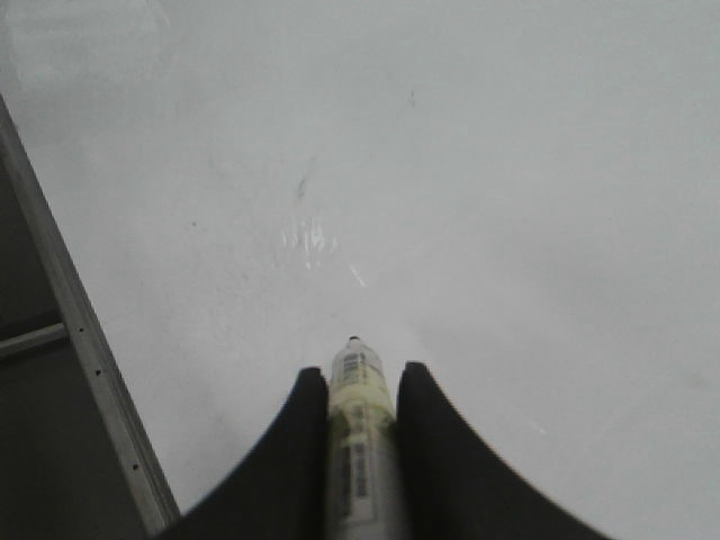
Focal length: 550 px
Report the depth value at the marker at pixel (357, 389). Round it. 11 cm
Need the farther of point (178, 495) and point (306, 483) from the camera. point (178, 495)
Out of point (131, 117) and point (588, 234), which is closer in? point (588, 234)
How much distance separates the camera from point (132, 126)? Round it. 37 cm
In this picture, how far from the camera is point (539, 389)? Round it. 21 cm
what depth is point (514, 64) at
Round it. 26 cm
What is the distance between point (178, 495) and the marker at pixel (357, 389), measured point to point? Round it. 21 cm
